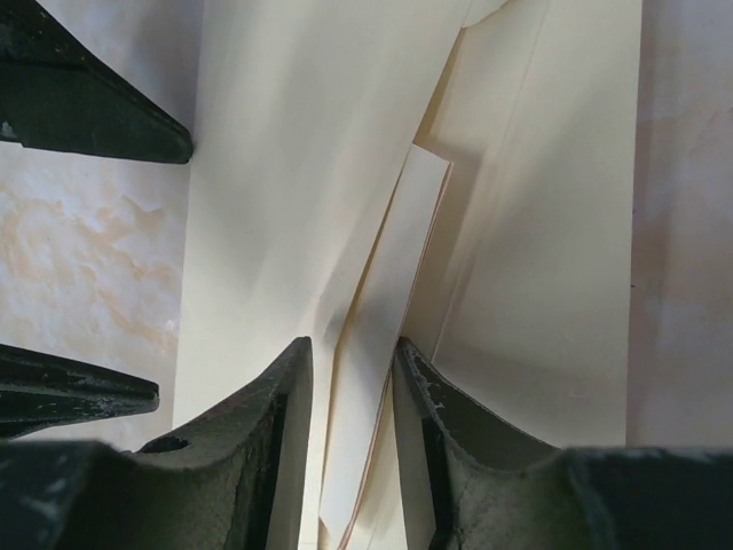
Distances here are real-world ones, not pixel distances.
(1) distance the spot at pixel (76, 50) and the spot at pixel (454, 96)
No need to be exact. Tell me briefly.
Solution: roughly 11cm
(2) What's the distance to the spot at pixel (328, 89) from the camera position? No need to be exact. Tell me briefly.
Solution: Roughly 14cm from the viewpoint.
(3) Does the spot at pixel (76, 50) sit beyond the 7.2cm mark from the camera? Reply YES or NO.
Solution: YES
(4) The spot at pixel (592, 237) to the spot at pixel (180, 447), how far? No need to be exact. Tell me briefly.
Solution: About 10cm apart.
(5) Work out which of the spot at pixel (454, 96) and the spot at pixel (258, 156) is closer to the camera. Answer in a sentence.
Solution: The spot at pixel (454, 96) is in front.
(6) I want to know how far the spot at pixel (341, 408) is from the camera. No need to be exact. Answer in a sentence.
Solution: The spot at pixel (341, 408) sits about 16cm away.
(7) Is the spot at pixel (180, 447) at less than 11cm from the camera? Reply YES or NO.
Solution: YES
